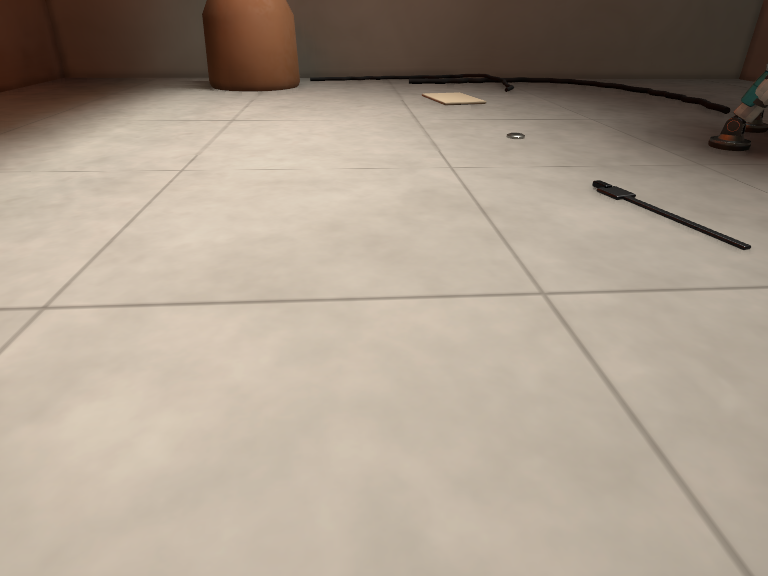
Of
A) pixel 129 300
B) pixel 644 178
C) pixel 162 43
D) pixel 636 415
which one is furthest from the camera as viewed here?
pixel 162 43

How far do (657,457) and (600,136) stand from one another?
1.298 metres

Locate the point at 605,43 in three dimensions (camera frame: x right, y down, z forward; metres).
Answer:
(1.212, -1.338, 2.797)

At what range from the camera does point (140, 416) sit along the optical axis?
0.439m

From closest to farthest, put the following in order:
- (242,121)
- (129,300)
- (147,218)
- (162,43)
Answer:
(129,300) → (147,218) → (242,121) → (162,43)

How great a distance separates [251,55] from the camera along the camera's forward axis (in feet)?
7.193

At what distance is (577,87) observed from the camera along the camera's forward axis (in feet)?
8.270

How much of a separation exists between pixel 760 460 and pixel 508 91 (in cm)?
223.5

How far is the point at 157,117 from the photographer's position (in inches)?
66.33

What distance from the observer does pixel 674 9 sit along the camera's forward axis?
2.744 metres

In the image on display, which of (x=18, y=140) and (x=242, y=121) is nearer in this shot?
(x=18, y=140)

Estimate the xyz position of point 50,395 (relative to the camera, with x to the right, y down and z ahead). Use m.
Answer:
(-0.302, 0.097, 0.462)

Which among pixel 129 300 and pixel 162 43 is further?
pixel 162 43

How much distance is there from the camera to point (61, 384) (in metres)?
0.476

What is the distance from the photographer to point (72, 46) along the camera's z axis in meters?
2.607

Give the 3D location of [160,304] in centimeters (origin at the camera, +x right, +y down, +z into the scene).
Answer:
(-26.6, 2.0, 60.8)

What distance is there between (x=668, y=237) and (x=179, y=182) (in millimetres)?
910

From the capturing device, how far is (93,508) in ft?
1.173

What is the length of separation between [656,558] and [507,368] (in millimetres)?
207

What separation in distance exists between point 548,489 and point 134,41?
2.996 meters

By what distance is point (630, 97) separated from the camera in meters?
2.225

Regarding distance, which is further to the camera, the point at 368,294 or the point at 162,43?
the point at 162,43

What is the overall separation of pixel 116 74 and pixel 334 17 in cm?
118.2
